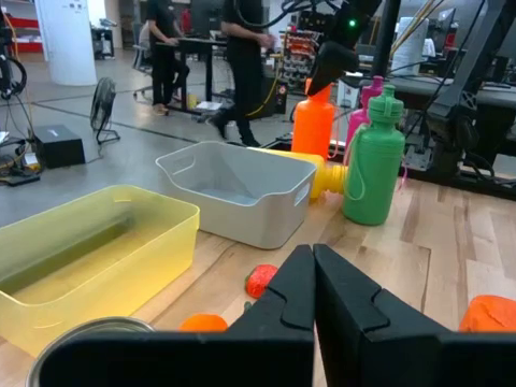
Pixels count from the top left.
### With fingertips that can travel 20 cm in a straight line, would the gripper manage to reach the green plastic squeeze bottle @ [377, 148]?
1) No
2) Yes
1

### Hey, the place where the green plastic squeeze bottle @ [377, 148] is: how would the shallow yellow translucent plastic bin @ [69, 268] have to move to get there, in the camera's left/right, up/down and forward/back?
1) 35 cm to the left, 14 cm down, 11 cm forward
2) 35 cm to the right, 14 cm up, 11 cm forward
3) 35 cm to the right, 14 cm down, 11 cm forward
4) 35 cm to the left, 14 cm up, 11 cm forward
2

